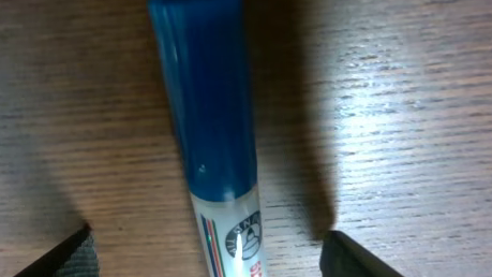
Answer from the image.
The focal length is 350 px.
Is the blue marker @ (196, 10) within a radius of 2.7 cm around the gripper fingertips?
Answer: no
